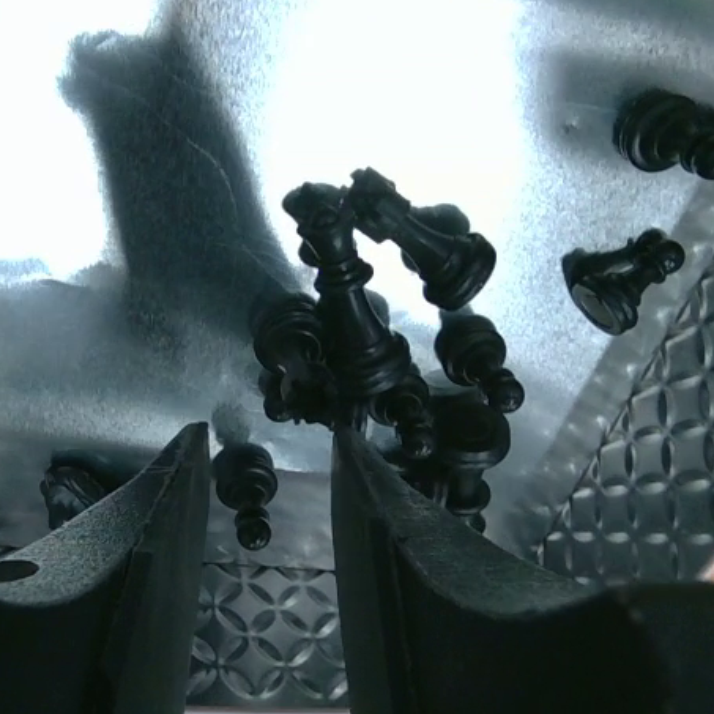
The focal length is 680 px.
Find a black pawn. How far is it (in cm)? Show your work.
Pixel: (609, 278)
Endpoints: (573, 299), (677, 270)
Apparent span = sqrt((677 - 573)^2 + (299 - 270)^2) = 108 px
Physical span ≈ 2.3 cm
Distance = focal length * physical span / apparent span = 680 * 2.3 / 108 = 14.5 cm
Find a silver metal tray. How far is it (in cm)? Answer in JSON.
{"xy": [103, 114], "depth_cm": 12.8}
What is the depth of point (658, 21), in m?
0.133
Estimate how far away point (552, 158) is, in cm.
14.5
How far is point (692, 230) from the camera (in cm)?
15.9
